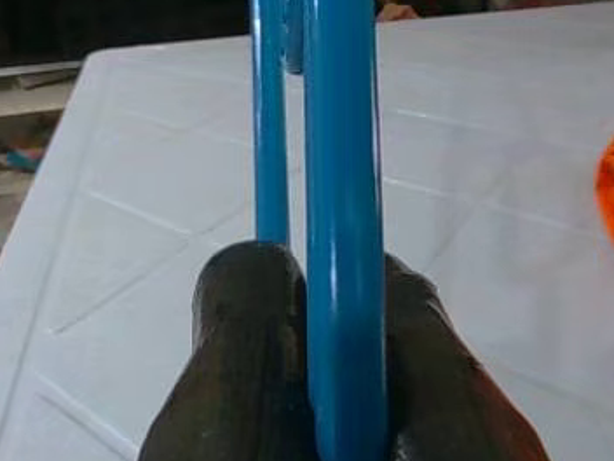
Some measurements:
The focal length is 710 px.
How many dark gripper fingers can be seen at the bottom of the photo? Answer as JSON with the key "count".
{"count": 2}
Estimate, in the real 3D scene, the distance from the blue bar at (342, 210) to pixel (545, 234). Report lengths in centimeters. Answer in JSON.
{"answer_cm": 28.4}
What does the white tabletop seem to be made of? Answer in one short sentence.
It seems to be made of plastic.
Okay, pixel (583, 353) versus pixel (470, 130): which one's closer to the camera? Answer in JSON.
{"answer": "pixel (583, 353)"}
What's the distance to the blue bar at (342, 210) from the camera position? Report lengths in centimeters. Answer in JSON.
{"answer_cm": 6.3}
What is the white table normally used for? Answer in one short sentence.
It is used for putting things on.
